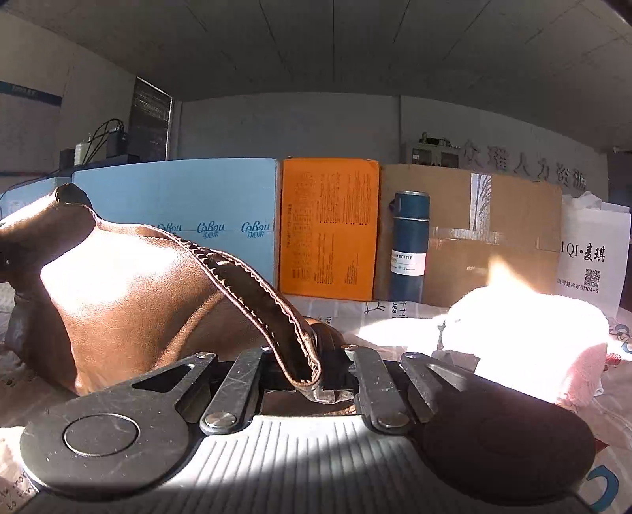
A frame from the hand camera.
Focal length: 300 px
[INFO] the blue bottle @ 409,245 width: 6.4 cm
[INFO] less depth (the blue bottle @ 409,245 vs the orange board @ 327,229): the blue bottle
[INFO] Distance (the orange board @ 327,229, the blue bottle @ 409,245): 17.1 cm
